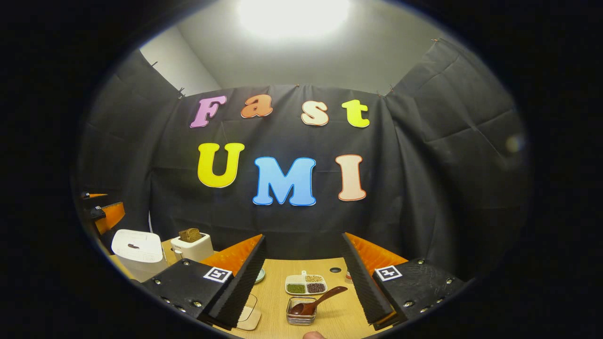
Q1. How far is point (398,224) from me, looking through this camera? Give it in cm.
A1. 71.5 centimetres.

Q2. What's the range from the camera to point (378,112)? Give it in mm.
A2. 1046 millimetres.

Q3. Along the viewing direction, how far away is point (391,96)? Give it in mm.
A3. 1014 millimetres.

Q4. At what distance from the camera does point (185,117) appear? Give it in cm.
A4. 87.9 centimetres.

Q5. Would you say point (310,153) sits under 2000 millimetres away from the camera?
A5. Yes.

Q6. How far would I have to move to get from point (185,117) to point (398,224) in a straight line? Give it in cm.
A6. 175.3 centimetres.

